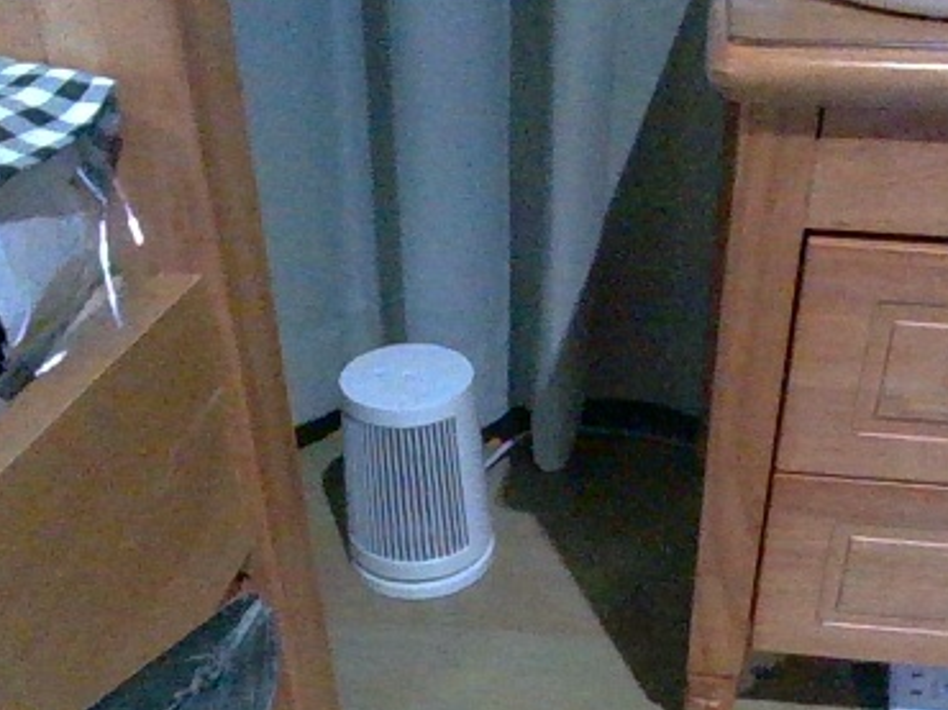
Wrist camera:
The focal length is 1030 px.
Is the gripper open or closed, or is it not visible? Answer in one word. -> Not-visible
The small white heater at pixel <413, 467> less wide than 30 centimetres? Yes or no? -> yes
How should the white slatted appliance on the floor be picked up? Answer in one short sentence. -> Check that it is off and cool, then grip it around its sides without pulling on its cord.
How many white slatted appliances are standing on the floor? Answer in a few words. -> Just one
